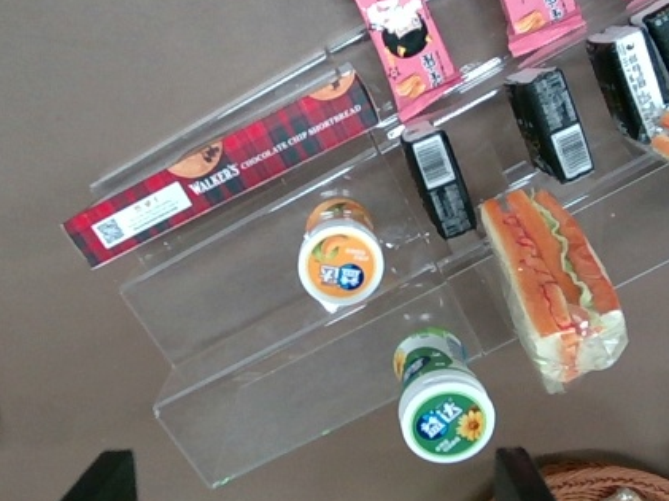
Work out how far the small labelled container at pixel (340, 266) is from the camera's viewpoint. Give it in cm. 39.1
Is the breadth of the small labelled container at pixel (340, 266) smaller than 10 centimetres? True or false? True.
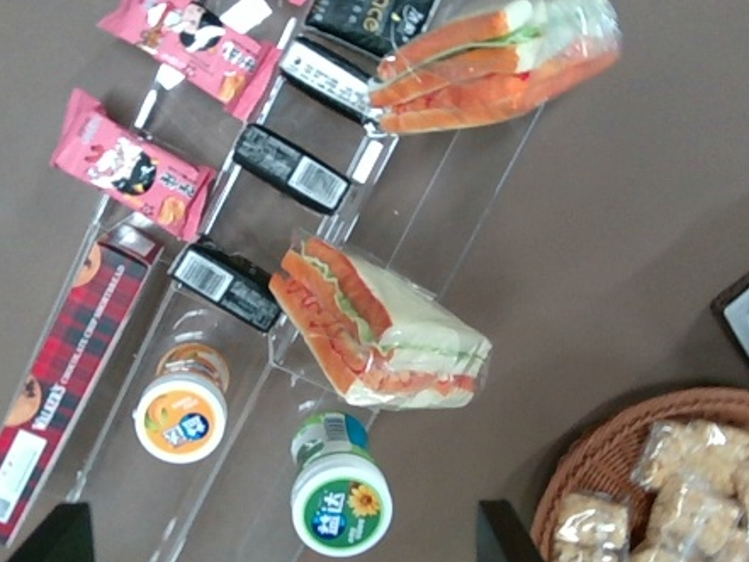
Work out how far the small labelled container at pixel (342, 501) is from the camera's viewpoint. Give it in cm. 35.3
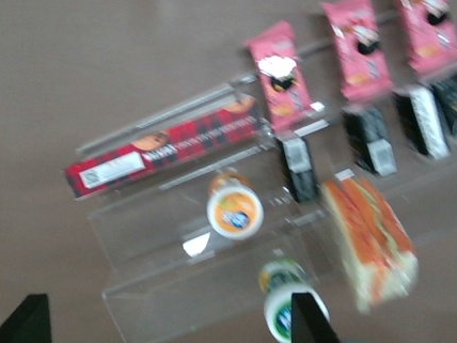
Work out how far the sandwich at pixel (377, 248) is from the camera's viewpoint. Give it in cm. 35.4
